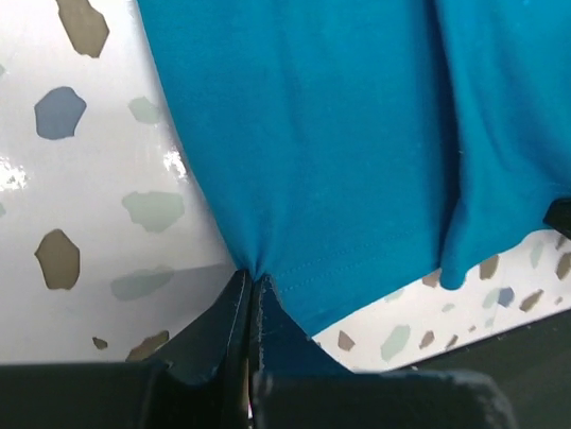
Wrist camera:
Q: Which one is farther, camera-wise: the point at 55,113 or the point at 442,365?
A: point at 442,365
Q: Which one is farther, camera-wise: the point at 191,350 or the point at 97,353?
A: point at 97,353
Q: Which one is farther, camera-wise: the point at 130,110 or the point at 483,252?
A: point at 483,252
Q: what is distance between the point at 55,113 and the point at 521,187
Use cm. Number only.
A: 20.1
